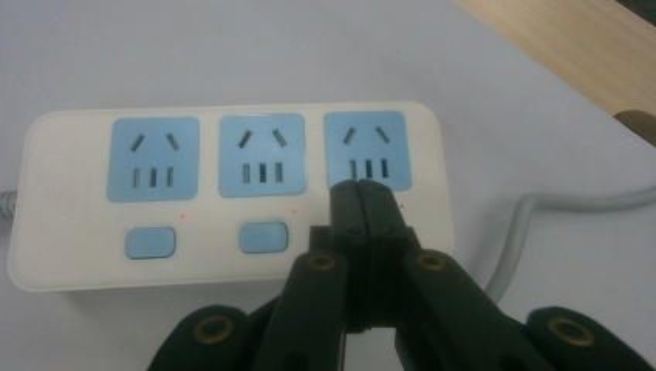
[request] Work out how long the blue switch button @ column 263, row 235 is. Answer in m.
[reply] about 0.017 metres
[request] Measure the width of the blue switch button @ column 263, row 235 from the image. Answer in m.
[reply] about 0.011 metres
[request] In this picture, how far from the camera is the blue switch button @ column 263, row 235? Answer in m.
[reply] about 0.128 metres
